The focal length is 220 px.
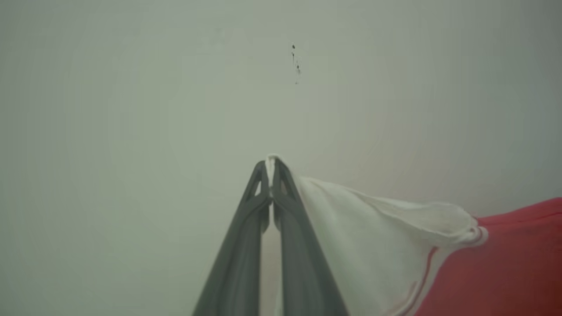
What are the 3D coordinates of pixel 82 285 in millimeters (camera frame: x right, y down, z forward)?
(-232, 159, 236)

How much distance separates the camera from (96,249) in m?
0.24

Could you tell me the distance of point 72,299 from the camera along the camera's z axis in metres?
0.23

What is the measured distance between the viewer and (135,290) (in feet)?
0.87

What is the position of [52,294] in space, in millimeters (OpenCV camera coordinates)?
(-270, 171, 232)

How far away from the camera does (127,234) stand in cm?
27.4

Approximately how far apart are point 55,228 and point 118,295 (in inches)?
4.23

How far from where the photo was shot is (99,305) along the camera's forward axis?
0.24 m

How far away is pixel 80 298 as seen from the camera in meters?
0.23

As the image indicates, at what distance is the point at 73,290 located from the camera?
23.4cm

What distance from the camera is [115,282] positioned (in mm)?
250

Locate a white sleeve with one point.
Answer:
[373, 228]
